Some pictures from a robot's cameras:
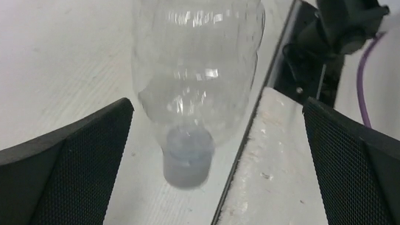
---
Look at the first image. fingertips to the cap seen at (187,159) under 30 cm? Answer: yes
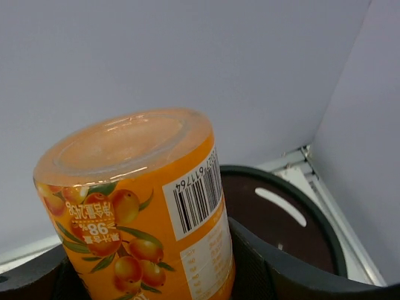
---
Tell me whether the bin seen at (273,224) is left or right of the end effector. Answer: right
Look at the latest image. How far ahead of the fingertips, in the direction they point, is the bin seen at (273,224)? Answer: approximately 9.7 cm
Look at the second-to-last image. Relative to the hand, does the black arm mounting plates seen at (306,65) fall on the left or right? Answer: right
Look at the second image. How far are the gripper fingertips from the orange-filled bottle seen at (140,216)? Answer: approximately 7.5 cm
